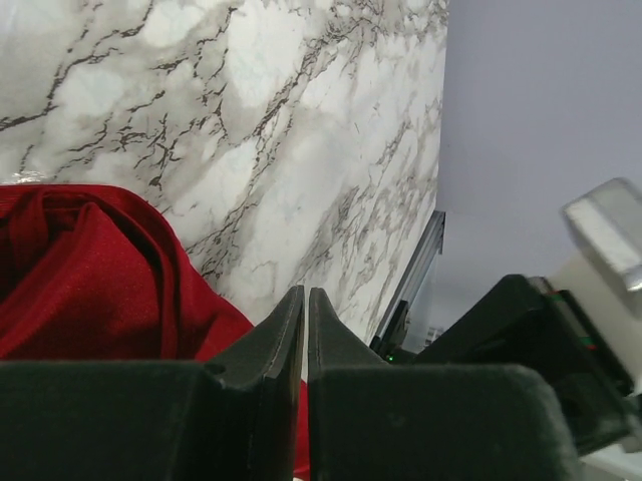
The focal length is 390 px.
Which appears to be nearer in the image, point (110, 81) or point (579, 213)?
point (110, 81)

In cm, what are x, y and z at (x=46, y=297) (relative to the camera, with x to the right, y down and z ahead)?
(-6.8, 1.3, 9.5)

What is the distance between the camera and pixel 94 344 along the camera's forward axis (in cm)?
10.5

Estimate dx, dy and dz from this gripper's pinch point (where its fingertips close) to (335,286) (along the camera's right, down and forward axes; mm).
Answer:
(16, 14, 170)

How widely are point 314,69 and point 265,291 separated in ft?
0.423

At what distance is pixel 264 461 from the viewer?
0.061 meters

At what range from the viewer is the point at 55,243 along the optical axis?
10.3 centimetres

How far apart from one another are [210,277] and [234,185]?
0.141 feet

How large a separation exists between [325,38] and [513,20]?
1.207ft

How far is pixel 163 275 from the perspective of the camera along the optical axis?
121 millimetres

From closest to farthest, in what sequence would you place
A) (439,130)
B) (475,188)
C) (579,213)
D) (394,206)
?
(579,213), (394,206), (439,130), (475,188)

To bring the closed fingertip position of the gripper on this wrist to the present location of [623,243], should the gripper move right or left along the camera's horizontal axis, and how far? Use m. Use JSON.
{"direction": "right", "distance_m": 0.109}

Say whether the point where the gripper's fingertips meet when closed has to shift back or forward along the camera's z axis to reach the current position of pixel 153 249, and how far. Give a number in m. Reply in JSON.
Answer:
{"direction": "back", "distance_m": 0.031}

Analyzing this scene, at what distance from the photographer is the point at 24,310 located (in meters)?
0.094

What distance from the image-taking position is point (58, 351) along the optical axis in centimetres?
9.7

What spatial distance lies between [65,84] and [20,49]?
0.47 inches

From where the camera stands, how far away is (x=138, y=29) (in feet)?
0.402

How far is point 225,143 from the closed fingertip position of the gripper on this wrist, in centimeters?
7.5

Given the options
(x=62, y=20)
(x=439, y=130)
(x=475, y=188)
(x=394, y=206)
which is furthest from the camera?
(x=475, y=188)

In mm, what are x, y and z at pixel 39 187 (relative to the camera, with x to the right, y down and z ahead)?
(-75, -15, 103)

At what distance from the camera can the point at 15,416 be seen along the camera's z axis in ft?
0.102

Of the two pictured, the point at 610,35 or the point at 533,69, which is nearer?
the point at 610,35

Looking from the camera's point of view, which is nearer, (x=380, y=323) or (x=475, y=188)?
(x=380, y=323)

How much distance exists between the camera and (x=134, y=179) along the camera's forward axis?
132 millimetres

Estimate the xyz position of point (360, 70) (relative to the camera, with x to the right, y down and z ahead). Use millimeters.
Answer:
(26, -124, 278)

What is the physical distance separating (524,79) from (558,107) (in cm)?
5.8

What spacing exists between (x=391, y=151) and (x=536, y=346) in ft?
0.802
